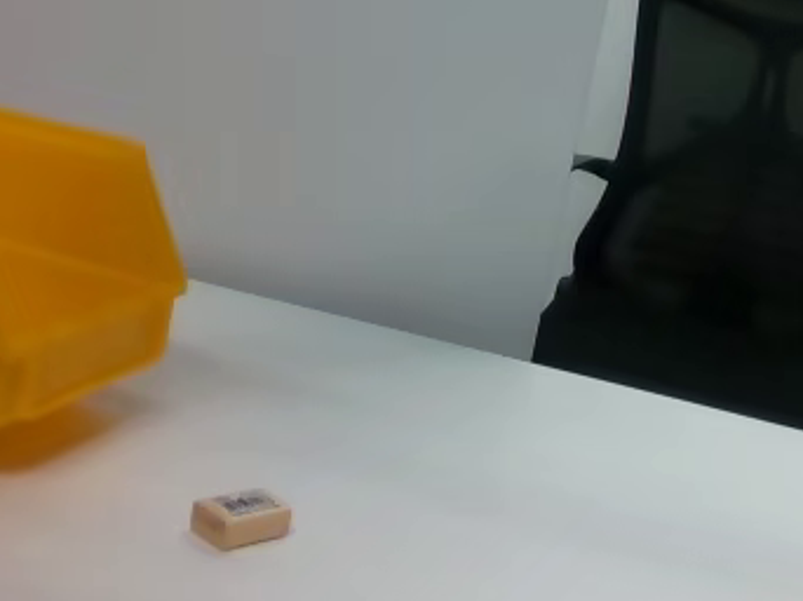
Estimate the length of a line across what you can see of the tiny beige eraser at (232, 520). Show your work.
Physical size ≈ 3.7 cm
Edges: (194, 529), (290, 509)
Size in the image = √((290 − 194)² + (529 − 509)²) = 98 px
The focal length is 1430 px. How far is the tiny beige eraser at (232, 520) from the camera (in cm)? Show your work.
Depth = focal length × physical size ÷ size in the image = 1430 × 3.7 ÷ 98 = 54.0 cm
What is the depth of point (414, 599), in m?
0.522
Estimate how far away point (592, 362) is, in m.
2.016
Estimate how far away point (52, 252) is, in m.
0.663
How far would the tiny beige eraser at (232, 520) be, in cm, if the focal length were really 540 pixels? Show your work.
Depth = focal length × physical size ÷ size in the image = 540 × 3.7 ÷ 98 = 20.4 cm
